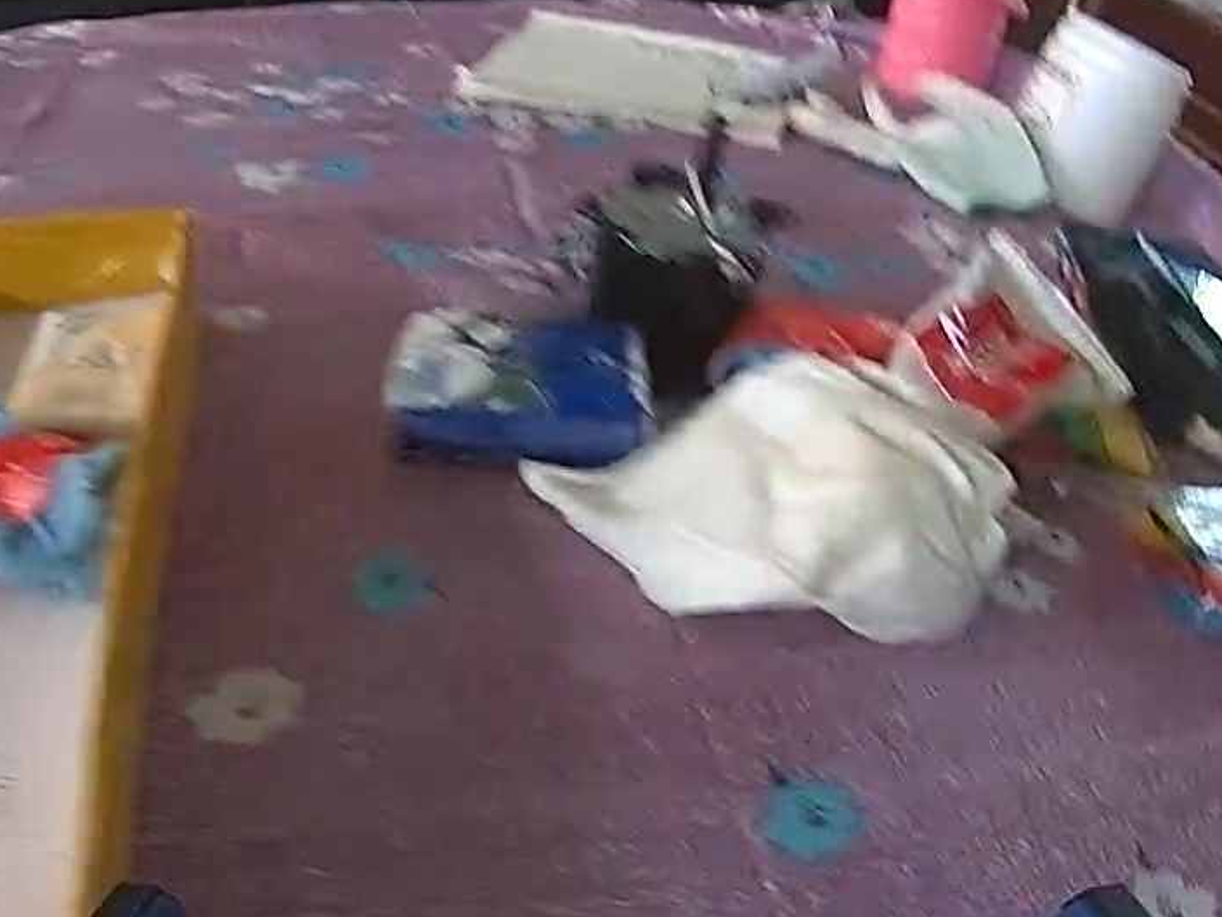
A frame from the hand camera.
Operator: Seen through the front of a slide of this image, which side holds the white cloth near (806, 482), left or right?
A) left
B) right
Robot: B
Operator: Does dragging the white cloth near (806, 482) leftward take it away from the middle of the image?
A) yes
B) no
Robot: B
